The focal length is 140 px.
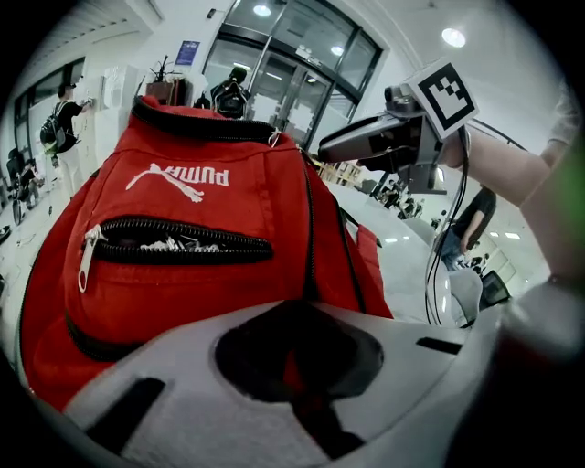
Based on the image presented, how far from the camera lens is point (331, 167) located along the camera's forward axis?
229.7 centimetres

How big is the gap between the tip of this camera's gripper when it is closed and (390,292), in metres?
0.190

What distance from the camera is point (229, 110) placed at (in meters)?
0.986

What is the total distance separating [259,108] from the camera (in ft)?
6.939

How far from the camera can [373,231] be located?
36.7 centimetres

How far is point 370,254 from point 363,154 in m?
0.178

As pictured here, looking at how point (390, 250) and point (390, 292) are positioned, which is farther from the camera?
point (390, 250)

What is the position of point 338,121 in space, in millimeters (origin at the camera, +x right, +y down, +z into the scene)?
(1207, -2876, 2867)

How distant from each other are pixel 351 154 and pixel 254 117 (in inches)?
122.27

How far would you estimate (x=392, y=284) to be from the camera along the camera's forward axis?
213 millimetres

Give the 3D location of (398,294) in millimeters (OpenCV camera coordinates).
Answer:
(192, 111, 198)

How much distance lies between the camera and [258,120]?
89.28 inches

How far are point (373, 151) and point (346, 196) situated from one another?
0.435m

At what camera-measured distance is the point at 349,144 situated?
0.149 meters

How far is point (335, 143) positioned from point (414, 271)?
1.220ft

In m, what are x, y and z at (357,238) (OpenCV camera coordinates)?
(0.138, 0.011, 0.271)

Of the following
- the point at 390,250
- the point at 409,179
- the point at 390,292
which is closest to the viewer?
the point at 409,179

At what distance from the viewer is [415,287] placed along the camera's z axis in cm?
23.5

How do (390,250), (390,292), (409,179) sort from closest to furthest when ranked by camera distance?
1. (409,179)
2. (390,292)
3. (390,250)

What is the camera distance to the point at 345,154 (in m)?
0.159

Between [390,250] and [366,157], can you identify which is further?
[390,250]

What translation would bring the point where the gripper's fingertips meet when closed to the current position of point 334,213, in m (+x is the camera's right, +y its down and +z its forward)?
(0.047, -0.079, 0.064)

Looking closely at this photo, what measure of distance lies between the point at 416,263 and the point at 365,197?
1.575 ft

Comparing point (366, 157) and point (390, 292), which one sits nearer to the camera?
point (366, 157)

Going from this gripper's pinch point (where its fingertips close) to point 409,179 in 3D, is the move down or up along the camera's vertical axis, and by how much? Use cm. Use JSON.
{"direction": "up", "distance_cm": 12.4}

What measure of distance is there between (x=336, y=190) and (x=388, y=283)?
1.506ft
